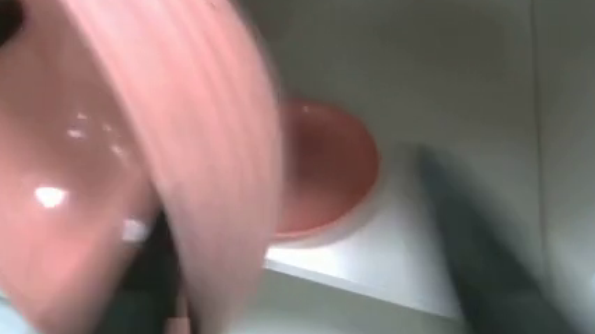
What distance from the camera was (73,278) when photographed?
0.502 ft

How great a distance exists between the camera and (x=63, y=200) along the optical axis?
0.519 ft

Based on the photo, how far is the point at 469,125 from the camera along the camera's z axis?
0.48m

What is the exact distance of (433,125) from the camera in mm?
480

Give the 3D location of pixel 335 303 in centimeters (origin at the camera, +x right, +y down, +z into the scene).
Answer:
(3.1, 11.2, 37.4)

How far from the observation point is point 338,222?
15.88 inches

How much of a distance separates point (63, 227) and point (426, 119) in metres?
0.40

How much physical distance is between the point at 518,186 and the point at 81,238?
407mm

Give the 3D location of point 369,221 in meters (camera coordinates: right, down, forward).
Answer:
(0.064, 0.049, 0.414)

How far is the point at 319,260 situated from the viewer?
0.39 m

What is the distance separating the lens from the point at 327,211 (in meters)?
0.40

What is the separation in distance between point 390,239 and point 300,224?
8.0 centimetres

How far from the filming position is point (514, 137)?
0.48 meters

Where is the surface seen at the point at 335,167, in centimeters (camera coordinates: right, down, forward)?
(3.6, 0.0, 43.2)

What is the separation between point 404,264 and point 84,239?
11.40 inches

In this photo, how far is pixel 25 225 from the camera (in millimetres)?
155
